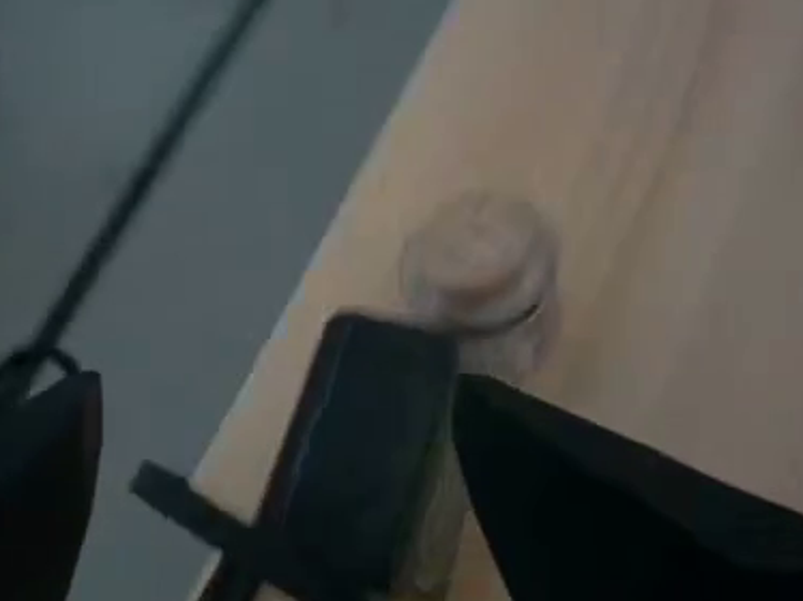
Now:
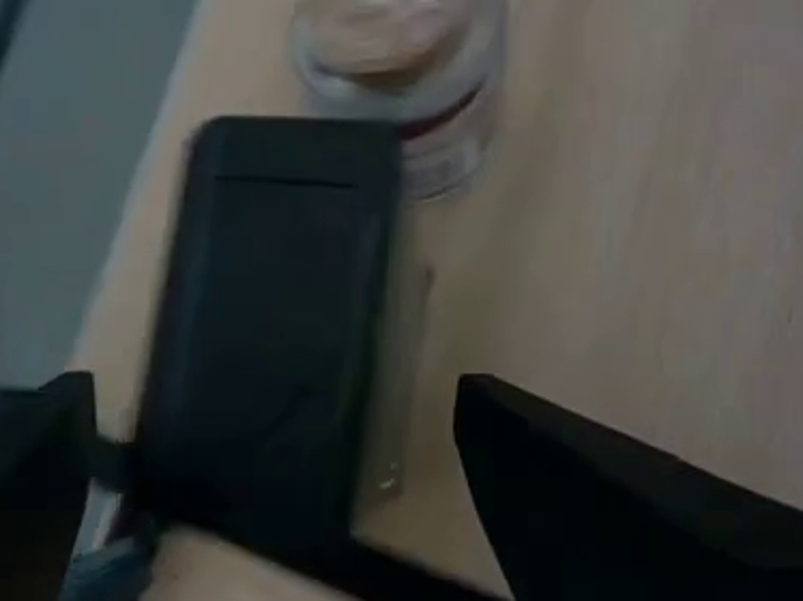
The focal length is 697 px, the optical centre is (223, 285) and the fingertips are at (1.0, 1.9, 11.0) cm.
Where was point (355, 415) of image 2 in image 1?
[404, 518]
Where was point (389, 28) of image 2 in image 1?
[468, 267]
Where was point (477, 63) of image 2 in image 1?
[532, 294]
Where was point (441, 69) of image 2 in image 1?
[503, 297]
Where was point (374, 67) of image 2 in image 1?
[458, 288]
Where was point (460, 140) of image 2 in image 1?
[519, 343]
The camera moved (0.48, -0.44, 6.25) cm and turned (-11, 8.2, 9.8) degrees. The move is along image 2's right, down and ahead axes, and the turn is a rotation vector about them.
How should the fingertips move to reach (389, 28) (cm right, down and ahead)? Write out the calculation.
In image 1: (468, 267)
Lens distortion: small
With the camera's turn undone = (468, 267) rotated by (11, -8.2, -9.8) degrees = (348, 101)
Disparity in y = 101 − 28 = 73 px
Pixels from centre = 101 − 285 = -184 px
Depth = (focal length × move down − pixels from centre × move ahead) / disparity = (697 × (-0.44) − (-184) × 6.25) / 73 = (-306.68 − (-1150)) / 73 = 843.32 / 73 = 11.6 cm
Right of the camera = (x − centre x) × depth / focal length = (389 − 223) × 11.6 / 697 = 2.8 cm
Down from the camera = (y − centre y) × depth / focal length = (28 − 285) × 11.6 / 697 = -4.3 cm
From the fingertips = (right, down, depth) − fingertips = (2.8, -4.3, 11.6) − (1.0, 1.9, 11.0) = (1.8, -6.2, 0.6) cm
Between the fingers? no
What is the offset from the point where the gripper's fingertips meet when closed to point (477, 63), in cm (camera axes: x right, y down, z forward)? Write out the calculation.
In image 1: (532, 294)
Lens distortion: small
With the camera's turn undone = (532, 294) rotated by (11, -8.2, -9.8) degrees = (411, 119)
Disparity in x = 411 − 477 = -66 px
Pixels from centre = 411 − 223 = 188 px
Depth = (focal length × move right − pixels from centre × move ahead) / disparity = (697 × 0.48 − 188 × 6.25) / (-66) = (334.56 − 1175) / (-66) = -840.44 / (-66) = 12.7 cm
Right of the camera = (x − centre x) × depth / focal length = (477 − 223) × 12.7 / 697 = 4.6 cm
Down from the camera = (y − centre y) × depth / focal length = (63 − 285) × 12.7 / 697 = -4.0 cm
From the fingertips = (right, down, depth) − fingertips = (4.6, -4.0, 12.7) − (1.0, 1.9, 11.0) = (3.6, -5.9, 1.7) cm
Between the fingers? no
